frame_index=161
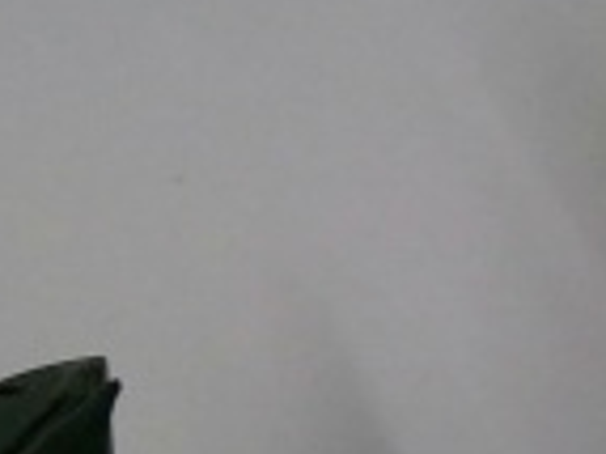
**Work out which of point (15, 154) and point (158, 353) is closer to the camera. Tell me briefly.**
Closer: point (158, 353)

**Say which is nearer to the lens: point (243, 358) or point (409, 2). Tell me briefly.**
The closer one is point (243, 358).

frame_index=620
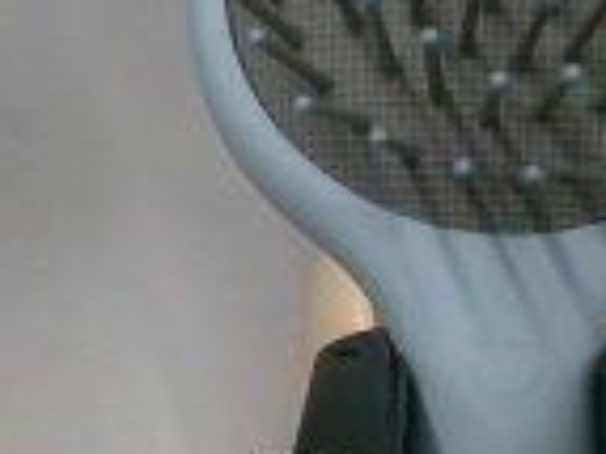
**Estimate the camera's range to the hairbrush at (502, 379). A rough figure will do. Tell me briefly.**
Roughly 93 mm from the viewpoint.

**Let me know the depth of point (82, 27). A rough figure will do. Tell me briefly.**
Roughly 377 mm.

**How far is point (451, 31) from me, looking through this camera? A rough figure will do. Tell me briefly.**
About 100 mm from the camera.

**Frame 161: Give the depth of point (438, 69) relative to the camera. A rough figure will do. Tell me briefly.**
Depth: 188 mm.

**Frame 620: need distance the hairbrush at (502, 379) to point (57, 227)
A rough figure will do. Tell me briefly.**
I get 259 mm.

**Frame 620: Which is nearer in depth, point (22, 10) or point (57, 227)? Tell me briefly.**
Point (57, 227) is in front.

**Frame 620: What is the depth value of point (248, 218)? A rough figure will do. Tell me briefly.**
Close to 337 mm.

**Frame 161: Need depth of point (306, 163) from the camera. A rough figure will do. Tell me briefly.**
It's about 181 mm away.

